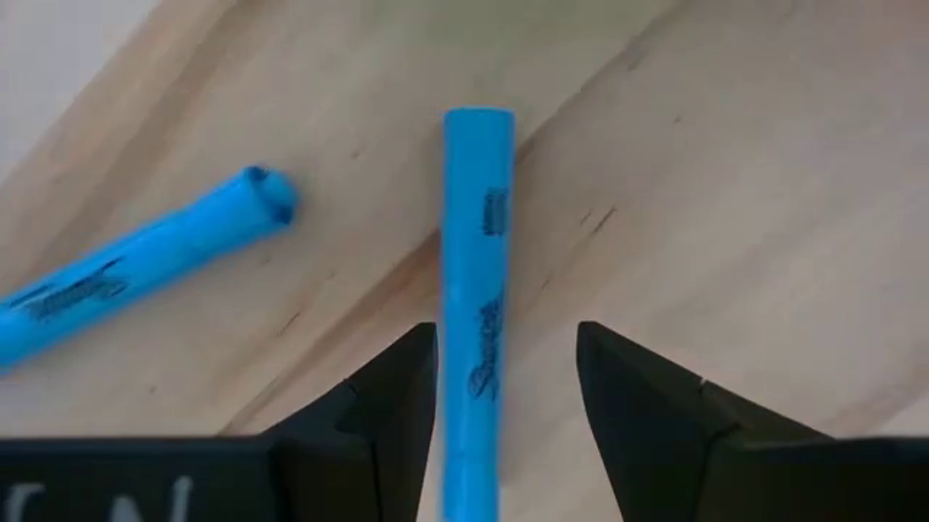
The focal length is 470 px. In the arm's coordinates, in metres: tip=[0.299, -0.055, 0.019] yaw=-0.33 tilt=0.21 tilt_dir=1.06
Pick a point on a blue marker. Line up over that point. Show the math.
Blue marker: pixel (247, 209)
Spot straight below the gripper: (505, 330)
Error right in the picture ~ -0.066 m
Error up in the picture ~ 0.031 m
Picture right, in the arm's axes = (cos(yaw), sin(yaw)) = (cos(-0.33), sin(-0.33)) = (0.946, -0.324)
Picture up, in the arm's axes = (-sin(yaw), cos(yaw)) = (0.324, 0.946)
Move = error right * picture right + error up * picture up = -0.066 * (0.946, -0.324) + 0.031 * (0.324, 0.946) = (-0.052, 0.051) m
New position = tip + move = (0.299, -0.055) + (-0.052, 0.051) = (0.247, -0.004) m
Length of the move = sqrt((-0.052)**2 + 0.051**2) = 0.073 m
Already lined up (within 0.02 m)? 0.073 >= 0.02, so no
